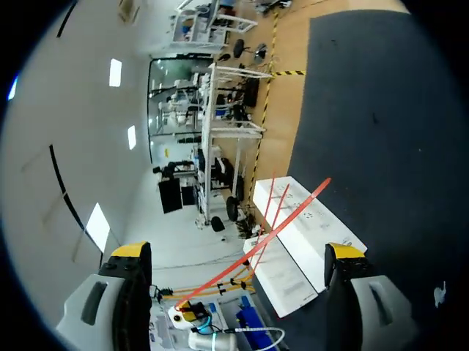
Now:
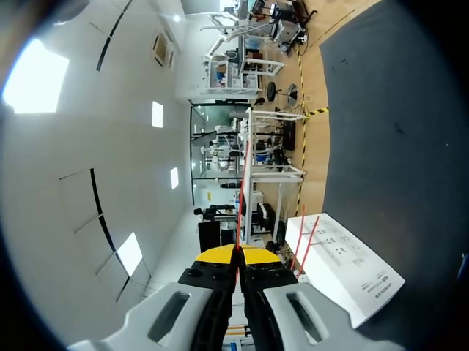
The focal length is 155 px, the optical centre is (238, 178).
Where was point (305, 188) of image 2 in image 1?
[264, 144]
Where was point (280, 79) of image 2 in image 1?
[250, 37]
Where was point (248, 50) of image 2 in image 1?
[221, 6]
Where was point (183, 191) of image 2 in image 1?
[141, 149]
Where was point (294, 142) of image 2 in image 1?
[256, 100]
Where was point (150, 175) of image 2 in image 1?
[108, 138]
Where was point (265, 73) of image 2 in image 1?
[235, 30]
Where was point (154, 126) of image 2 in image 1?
[112, 86]
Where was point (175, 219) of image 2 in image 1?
[135, 179]
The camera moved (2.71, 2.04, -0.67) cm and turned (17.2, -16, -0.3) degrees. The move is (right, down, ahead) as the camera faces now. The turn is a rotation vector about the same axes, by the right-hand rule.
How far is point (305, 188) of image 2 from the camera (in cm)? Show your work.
Match in image 1: (264, 144)
Lens distortion: small
With the camera's turn undone = (264, 144) rotated by (-17.2, 16, 0.3) degrees = (311, 191)
Shift in x = 311 − 305 = 6 px, too small to triangulate
Depth ≈ 186.1 cm
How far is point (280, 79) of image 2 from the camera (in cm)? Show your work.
Match in image 1: (250, 37)
Lens distortion: too large to triangulate
Depth ≈ 233.8 cm
